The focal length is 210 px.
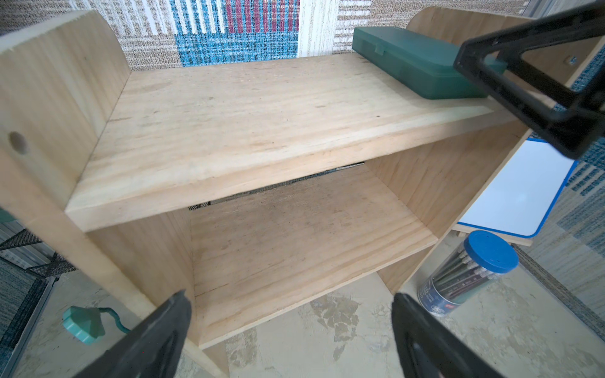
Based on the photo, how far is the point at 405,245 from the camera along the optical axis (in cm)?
33.4

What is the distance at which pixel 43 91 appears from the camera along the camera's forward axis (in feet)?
0.318

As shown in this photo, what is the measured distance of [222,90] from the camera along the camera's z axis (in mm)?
179

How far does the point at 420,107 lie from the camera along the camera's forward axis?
0.541 ft

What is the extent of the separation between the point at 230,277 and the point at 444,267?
39.8 centimetres

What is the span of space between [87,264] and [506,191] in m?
0.698

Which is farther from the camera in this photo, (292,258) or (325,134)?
(292,258)

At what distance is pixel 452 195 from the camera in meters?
0.303

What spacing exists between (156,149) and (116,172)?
22 millimetres

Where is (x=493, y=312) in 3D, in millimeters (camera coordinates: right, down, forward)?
(446, 266, 468)

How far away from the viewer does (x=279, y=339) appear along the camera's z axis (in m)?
0.422

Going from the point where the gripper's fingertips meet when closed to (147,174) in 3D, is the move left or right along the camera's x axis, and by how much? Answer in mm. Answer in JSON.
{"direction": "left", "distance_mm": 70}

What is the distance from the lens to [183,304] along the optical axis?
0.091 metres

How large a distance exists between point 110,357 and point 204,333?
0.724 feet

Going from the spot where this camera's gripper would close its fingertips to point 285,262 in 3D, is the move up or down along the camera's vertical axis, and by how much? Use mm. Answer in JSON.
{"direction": "down", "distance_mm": 57}

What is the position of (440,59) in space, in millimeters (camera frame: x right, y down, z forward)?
(124, -98, 176)

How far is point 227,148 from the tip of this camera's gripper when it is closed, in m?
0.082

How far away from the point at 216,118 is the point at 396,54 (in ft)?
0.598

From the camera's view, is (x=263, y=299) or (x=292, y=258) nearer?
(x=263, y=299)

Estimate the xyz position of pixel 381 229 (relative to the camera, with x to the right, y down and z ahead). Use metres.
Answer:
(0.149, 0.071, 0.354)

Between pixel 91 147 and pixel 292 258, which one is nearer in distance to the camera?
pixel 91 147

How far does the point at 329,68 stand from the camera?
0.230 metres

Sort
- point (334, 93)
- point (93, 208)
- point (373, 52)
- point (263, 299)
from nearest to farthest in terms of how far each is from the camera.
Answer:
point (93, 208) → point (334, 93) → point (373, 52) → point (263, 299)

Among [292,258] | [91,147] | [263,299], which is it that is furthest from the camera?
[292,258]

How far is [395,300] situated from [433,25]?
33.5cm

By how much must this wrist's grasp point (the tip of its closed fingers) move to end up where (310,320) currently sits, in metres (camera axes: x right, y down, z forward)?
(0.038, 0.220, 0.352)

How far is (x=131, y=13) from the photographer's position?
0.954ft
